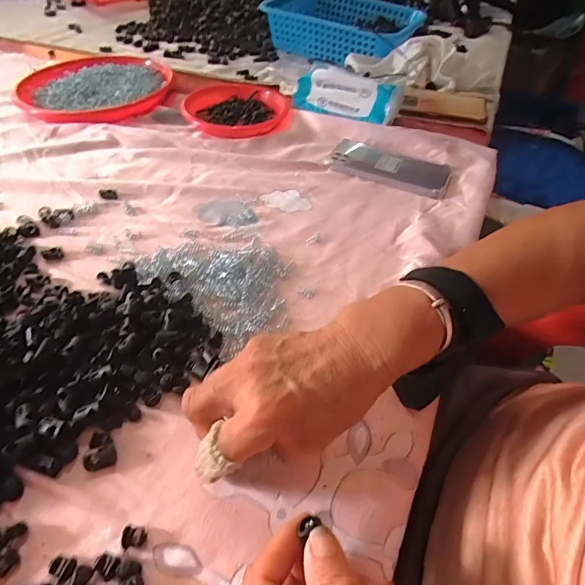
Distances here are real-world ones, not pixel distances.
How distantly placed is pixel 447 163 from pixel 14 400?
556 millimetres

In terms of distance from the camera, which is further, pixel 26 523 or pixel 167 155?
pixel 167 155

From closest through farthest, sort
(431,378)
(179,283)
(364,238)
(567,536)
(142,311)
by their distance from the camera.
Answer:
1. (567,536)
2. (431,378)
3. (142,311)
4. (179,283)
5. (364,238)

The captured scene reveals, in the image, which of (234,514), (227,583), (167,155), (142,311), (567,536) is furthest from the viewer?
(167,155)

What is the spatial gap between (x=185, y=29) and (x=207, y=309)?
0.888m

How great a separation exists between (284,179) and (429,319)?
32.5cm

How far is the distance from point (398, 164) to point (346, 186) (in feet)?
0.280

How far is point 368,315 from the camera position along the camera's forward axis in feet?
0.827

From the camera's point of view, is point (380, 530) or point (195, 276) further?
point (195, 276)

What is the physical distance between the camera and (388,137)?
57.0cm

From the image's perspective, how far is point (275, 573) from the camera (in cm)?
19.1

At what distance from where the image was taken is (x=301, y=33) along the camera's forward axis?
2.675 feet

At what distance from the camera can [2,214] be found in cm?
45.4

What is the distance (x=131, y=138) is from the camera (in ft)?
1.871

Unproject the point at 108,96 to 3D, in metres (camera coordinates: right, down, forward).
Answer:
(-0.309, -0.329, 0.655)

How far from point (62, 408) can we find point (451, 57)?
845 mm

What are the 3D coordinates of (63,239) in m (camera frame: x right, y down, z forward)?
(-0.251, -0.058, 0.427)

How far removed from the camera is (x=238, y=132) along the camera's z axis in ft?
1.920

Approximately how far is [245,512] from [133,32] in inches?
43.09

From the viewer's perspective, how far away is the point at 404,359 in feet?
0.794

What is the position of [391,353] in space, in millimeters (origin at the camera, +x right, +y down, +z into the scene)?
(60, 37, 237)

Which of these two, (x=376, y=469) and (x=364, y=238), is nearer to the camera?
(x=376, y=469)

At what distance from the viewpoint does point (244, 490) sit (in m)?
0.256
